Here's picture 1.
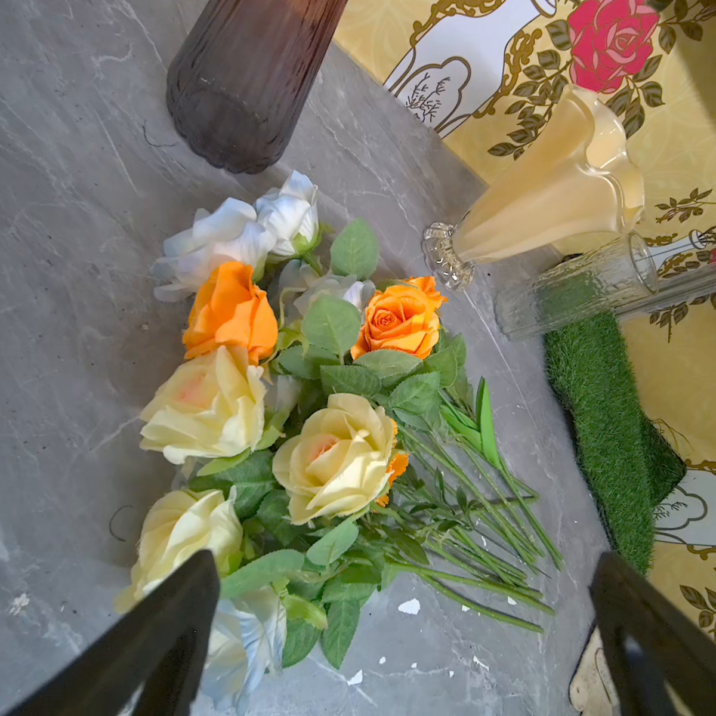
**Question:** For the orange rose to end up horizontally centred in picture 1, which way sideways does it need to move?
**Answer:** right

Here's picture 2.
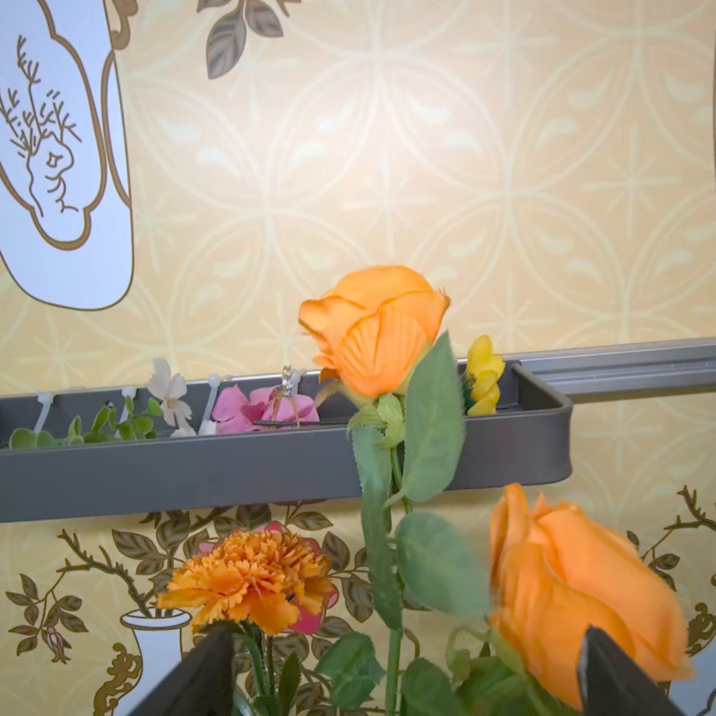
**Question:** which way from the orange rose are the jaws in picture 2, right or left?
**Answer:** left

